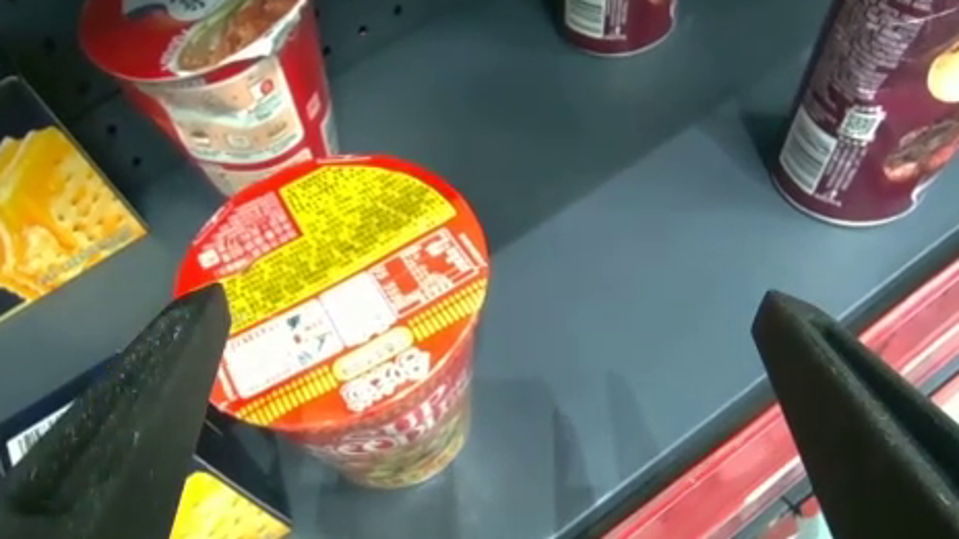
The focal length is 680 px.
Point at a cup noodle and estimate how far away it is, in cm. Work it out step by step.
Location: (201, 34)
Edges: (125, 88), (321, 59)
Span in pixels = √((321 − 125)² + (88 − 59)²) = 198 px
Physical span ≈ 8.4 cm
Depth = focal length × physical span / span in pixels = 680 × 8.4 / 198 = 28.8 cm
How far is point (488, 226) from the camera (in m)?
0.337
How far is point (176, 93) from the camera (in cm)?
27.2
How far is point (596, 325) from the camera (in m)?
0.304
